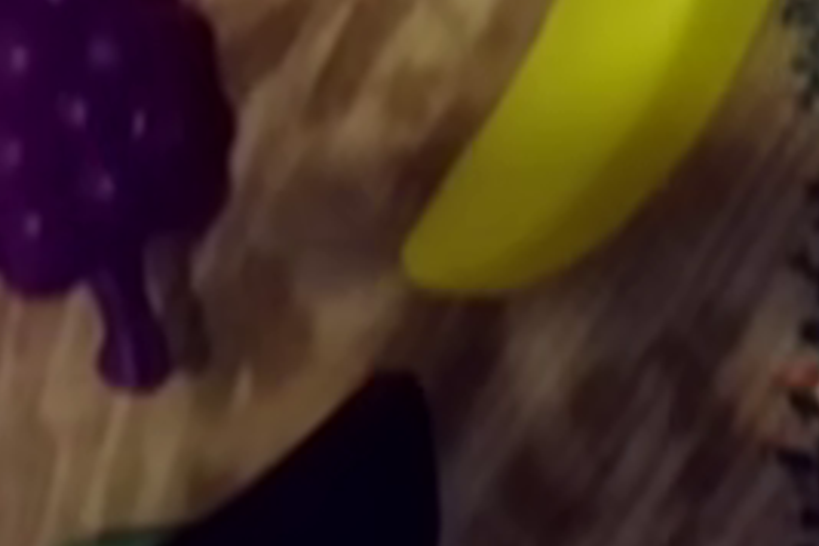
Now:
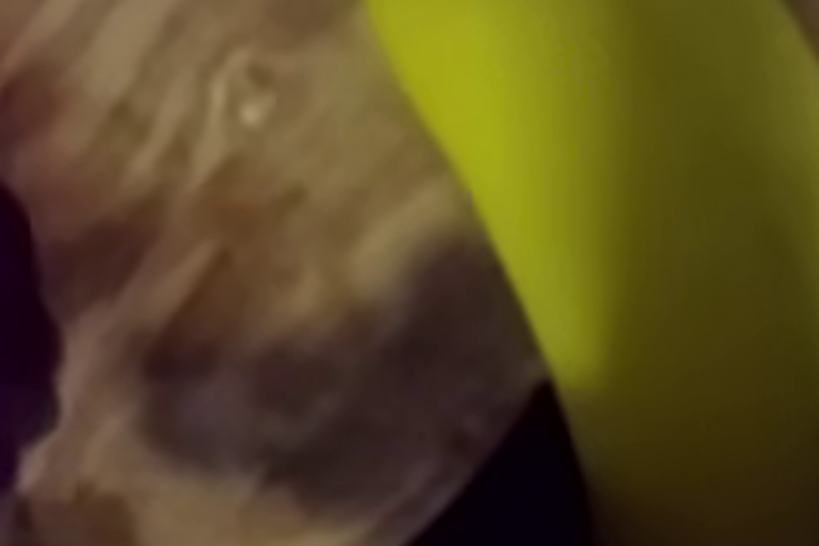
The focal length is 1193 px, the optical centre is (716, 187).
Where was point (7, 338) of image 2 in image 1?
[205, 77]
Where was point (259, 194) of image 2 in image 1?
out of view
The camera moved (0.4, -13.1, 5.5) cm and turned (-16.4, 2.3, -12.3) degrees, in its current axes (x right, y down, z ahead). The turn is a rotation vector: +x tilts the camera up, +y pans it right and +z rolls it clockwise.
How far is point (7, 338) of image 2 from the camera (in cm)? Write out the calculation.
Same point in image 1: (205, 77)
Lens distortion: too large to triangulate
Estimated depth ≈ 15.2 cm
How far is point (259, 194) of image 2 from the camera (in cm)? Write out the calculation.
Same point in image 1: out of view, so can't triangulate
Estimated depth ≈ 16.1 cm
